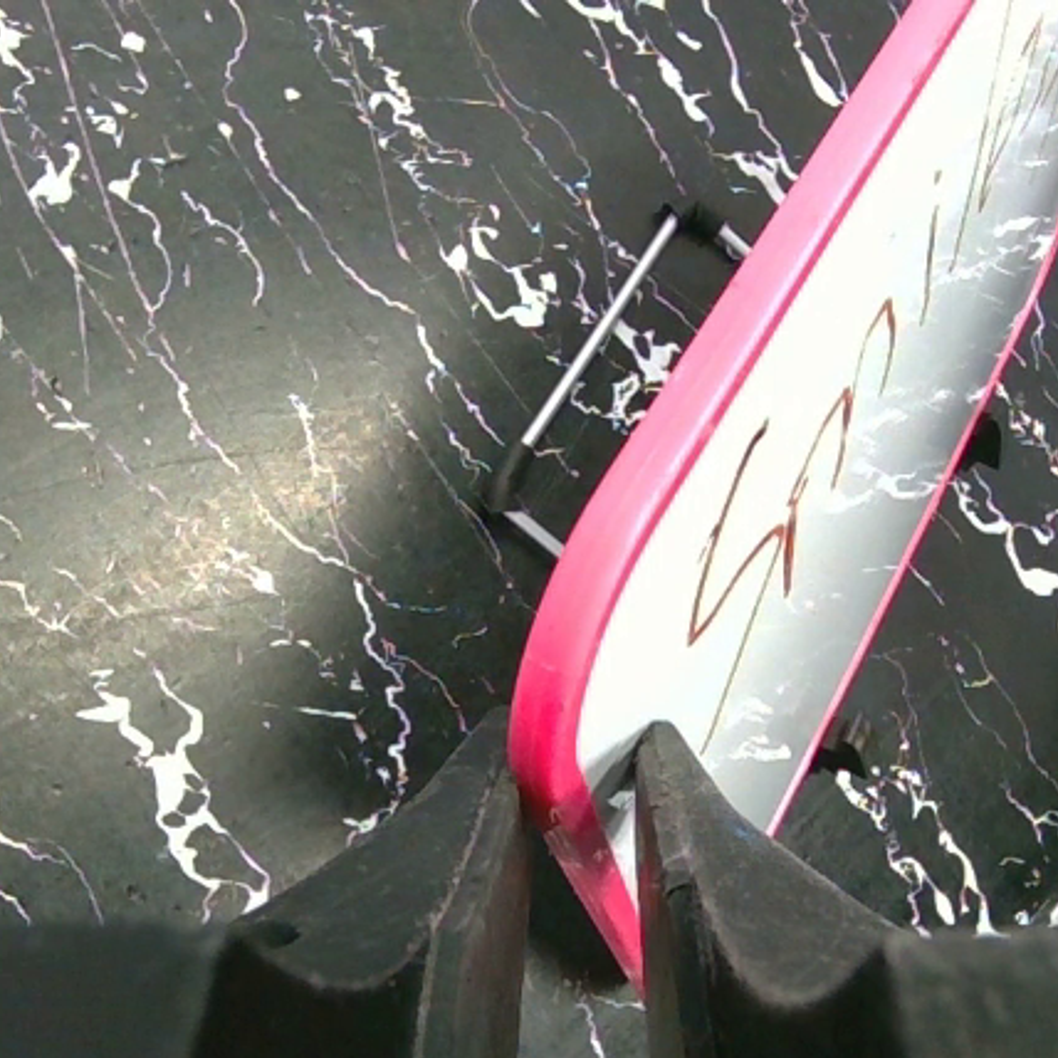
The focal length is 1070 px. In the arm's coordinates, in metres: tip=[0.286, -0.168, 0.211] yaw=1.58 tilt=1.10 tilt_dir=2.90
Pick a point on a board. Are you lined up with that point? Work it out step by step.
Board: at (787, 359)
Going straight down, the gripper lands at: (302, 760)
Gap right in the picture ≈ 0.008 m
Gap up in the picture ≈ 0.042 m
Picture right, in the arm's axes = (cos(yaw), sin(yaw)) = (cos(1.58), sin(1.58)) = (-0.009, 1.000)
Picture up, in the arm's axes = (-sin(yaw), cos(yaw)) = (-1.000, -0.009)
Move = gap right · picture right + gap up · picture up = 0.008 · (-0.009, 1.000) + 0.042 · (-1.000, -0.009) = (-0.042, 0.008) m
Target = tip + move = (0.286, -0.168) + (-0.042, 0.008) = (0.244, -0.160) m
Distance to move = √((-0.042)² + 0.008²) = 0.043 m
Lined up (within 0.02 m)? 0.043 ≥ 0.02, so no
